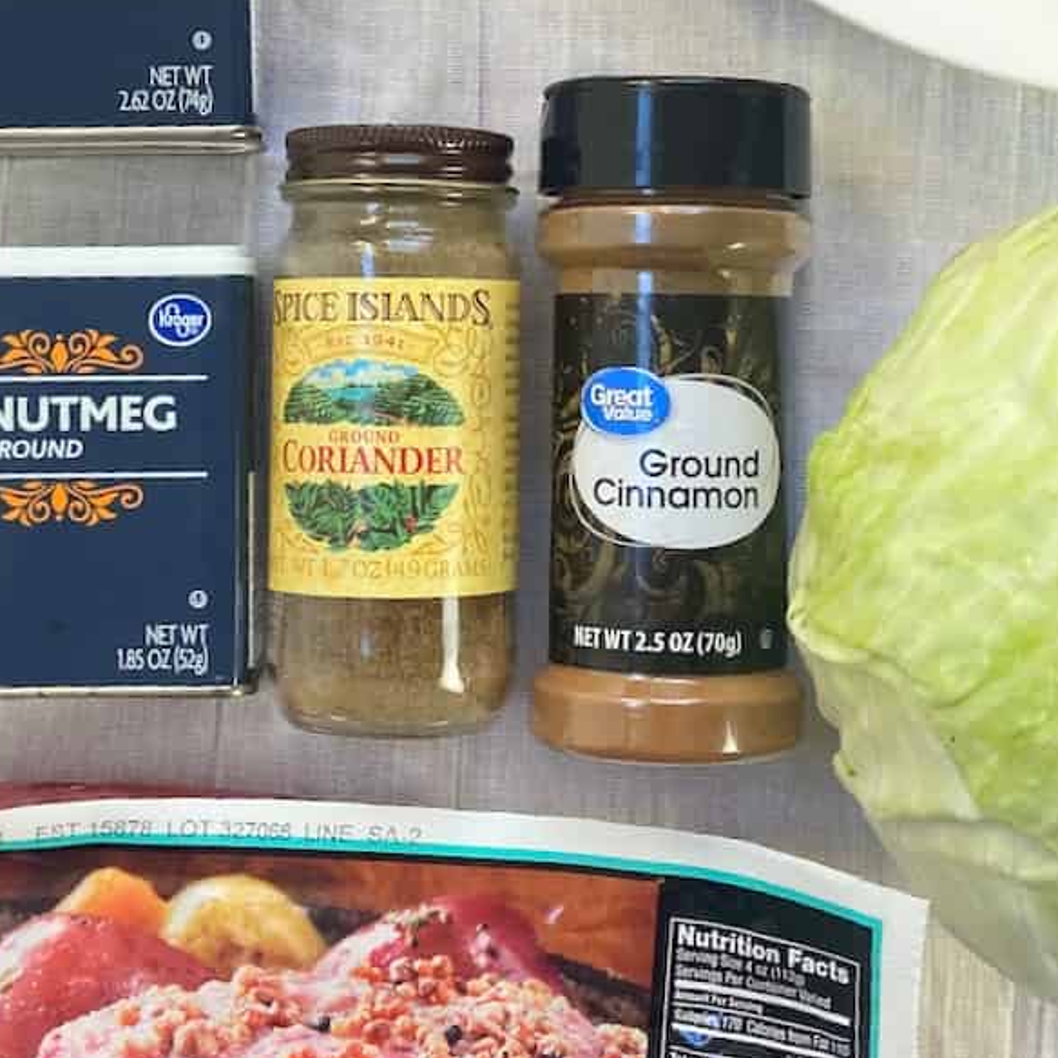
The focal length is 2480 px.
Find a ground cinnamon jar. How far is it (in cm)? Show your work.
Position in the image: (673, 415)
Edge pixels: (665, 758), (673, 80)
Size in the image = √((673 − 665)² + (758 − 80)²) = 678 px
Physical size ≈ 11.7 cm
Distance from the camera = focal length × physical size / size in the image = 2480 × 11.7 / 678 = 42.8 cm
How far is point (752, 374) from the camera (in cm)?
42.9
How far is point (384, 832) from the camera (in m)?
0.449
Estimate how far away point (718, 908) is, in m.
0.445
